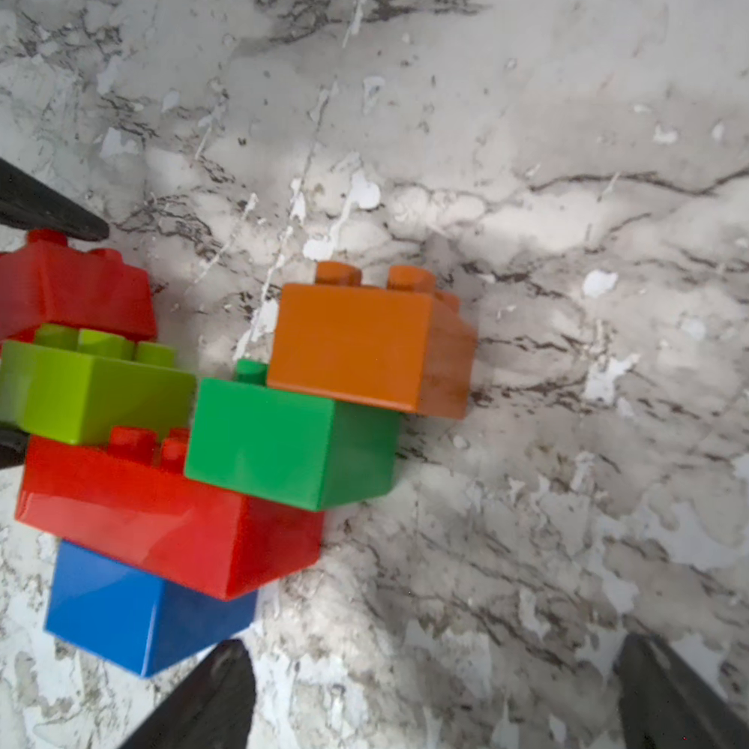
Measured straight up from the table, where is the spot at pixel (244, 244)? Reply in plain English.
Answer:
Its height is 0.0 cm.
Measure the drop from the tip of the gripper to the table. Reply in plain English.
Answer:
I'd estimate 1.7 cm.
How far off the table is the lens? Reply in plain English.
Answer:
It's 11.1 cm up.
